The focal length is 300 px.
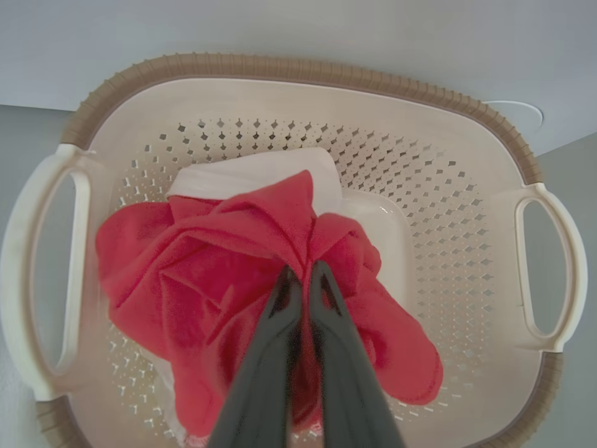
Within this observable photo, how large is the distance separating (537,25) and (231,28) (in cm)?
19.0

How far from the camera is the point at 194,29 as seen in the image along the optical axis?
0.195 m

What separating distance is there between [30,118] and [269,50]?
0.252 meters

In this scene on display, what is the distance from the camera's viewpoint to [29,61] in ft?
0.729

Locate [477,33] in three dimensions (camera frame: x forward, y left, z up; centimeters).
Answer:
(19.0, -11.4, 12.2)

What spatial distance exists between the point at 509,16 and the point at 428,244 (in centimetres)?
15.8

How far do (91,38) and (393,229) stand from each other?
0.262 meters

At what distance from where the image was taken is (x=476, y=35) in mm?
192

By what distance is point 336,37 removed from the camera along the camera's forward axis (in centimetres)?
19.8

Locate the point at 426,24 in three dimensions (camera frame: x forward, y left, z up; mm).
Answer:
(186, -79, 123)

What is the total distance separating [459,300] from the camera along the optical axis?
0.217 metres

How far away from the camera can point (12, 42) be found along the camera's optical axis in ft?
0.669

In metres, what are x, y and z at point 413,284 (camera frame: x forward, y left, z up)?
(0.249, -0.097, -0.052)

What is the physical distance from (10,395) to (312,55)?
372mm

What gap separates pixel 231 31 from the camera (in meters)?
0.196

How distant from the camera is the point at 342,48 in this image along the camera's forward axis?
208mm

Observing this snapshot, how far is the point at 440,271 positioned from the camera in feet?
0.757

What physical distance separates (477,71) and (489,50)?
0.022m
